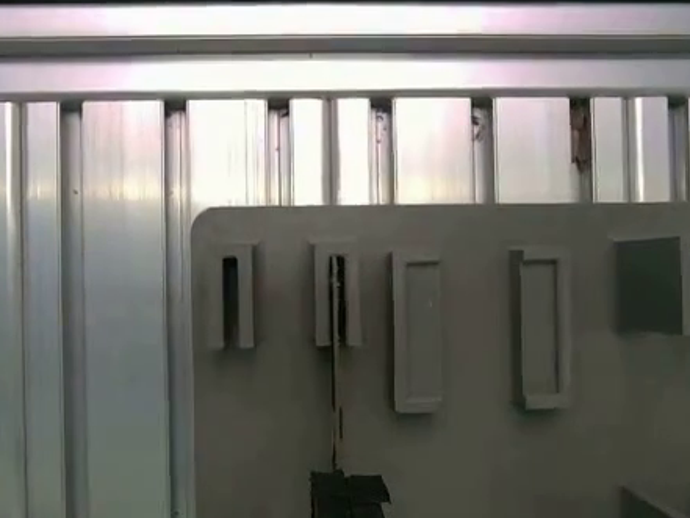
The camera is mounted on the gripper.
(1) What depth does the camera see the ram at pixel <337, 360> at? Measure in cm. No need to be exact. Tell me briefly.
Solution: Looks like 22 cm.
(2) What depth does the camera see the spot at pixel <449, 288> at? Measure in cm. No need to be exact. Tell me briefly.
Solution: Looks like 24 cm.
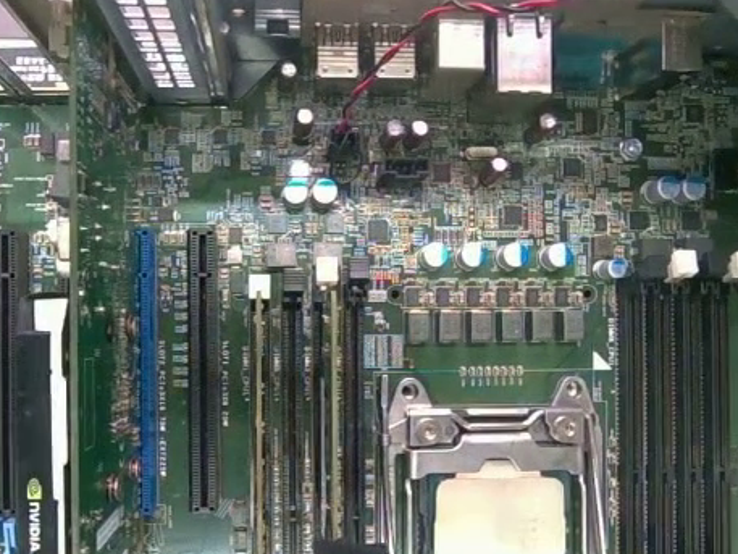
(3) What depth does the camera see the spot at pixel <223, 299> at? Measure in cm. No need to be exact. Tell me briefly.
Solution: Looks like 21 cm.
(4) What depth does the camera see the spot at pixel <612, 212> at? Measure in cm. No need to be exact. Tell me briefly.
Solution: Looks like 23 cm.
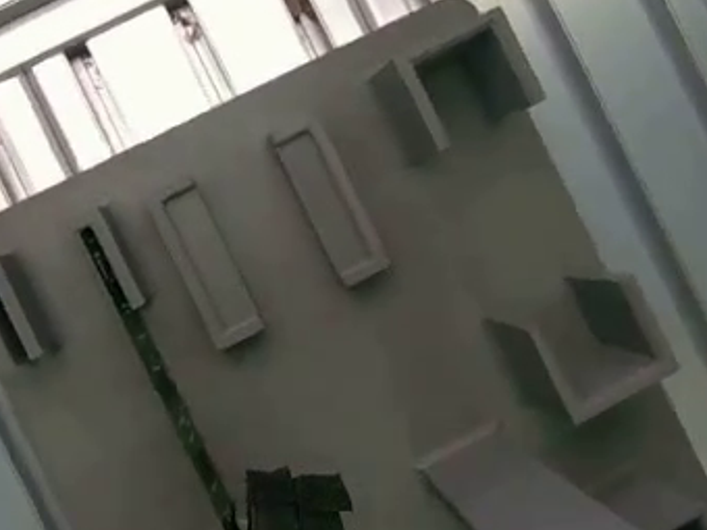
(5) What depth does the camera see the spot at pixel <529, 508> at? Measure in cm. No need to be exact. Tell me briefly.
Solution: Looks like 23 cm.
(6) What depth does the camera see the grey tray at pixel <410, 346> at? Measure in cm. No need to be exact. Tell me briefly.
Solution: Looks like 30 cm.
